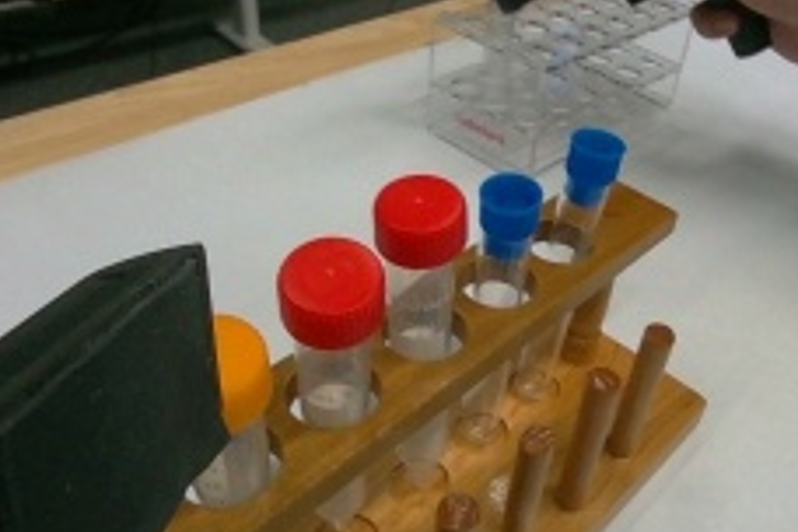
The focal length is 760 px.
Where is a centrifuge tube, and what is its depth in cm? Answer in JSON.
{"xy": [418, 204], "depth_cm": 16.8}
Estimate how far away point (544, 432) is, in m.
0.20
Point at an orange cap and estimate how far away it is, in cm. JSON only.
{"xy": [243, 351], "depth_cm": 13.9}
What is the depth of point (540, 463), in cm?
19.6
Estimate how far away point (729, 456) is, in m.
0.29
